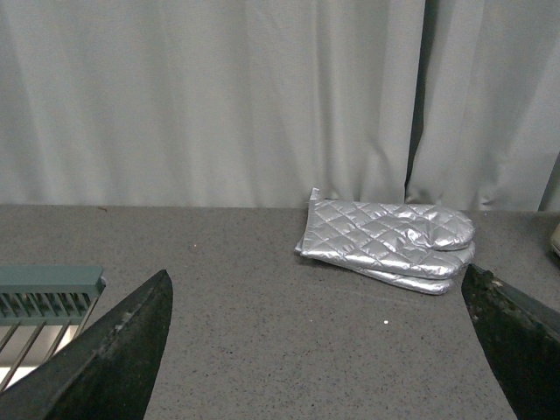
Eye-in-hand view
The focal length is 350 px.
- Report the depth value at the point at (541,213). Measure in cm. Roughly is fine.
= 65
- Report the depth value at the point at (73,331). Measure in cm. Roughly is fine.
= 42
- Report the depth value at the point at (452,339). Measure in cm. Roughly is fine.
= 41
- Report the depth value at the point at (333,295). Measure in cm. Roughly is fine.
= 46
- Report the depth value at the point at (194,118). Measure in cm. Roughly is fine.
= 55
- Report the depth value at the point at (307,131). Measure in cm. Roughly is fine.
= 56
